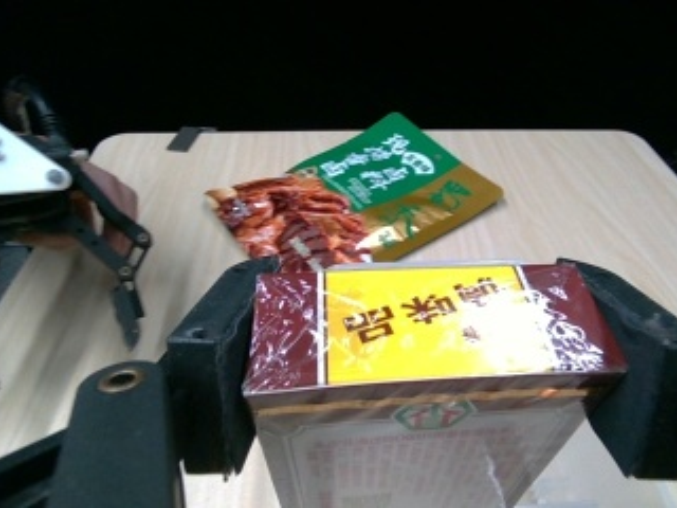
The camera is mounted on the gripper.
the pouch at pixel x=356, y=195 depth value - 16.3 inches
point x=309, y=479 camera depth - 3.6 inches
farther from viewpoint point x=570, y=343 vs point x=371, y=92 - point x=371, y=92
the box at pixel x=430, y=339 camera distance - 2.9 inches
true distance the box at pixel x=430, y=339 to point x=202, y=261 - 12.9 inches
